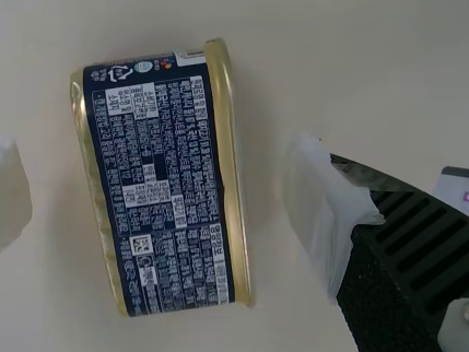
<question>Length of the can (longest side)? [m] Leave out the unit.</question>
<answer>0.088</answer>
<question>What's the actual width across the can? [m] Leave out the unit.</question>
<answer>0.048</answer>
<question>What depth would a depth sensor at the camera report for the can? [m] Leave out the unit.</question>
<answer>0.134</answer>
